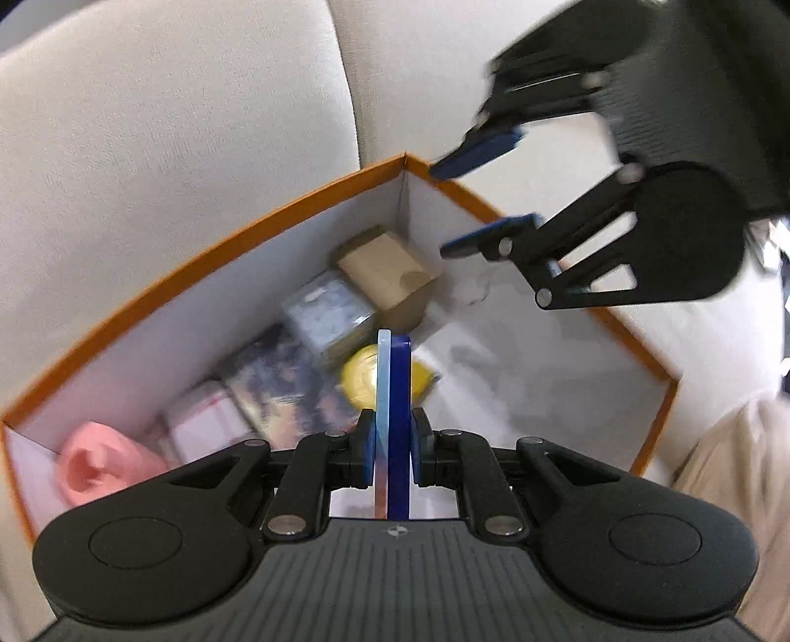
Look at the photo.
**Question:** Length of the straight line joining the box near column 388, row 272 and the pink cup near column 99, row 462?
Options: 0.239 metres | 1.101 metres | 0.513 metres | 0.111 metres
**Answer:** 0.239 metres

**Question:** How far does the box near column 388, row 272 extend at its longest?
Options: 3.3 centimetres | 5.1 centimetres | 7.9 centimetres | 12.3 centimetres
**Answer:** 7.9 centimetres

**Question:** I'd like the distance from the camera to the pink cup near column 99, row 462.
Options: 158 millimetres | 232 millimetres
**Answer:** 158 millimetres

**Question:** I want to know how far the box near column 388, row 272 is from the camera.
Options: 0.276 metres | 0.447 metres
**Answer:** 0.276 metres

